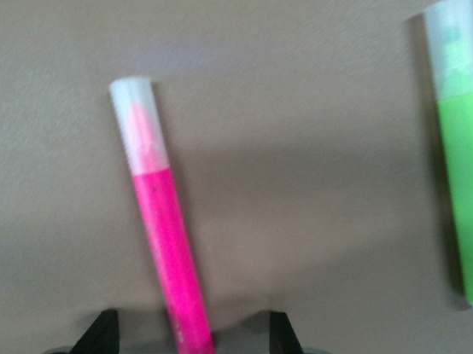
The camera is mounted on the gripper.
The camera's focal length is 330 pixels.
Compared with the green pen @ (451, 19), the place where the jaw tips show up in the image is lower.
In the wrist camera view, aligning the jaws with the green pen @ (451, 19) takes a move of 9.8 centimeters right and 13.4 centimeters up.
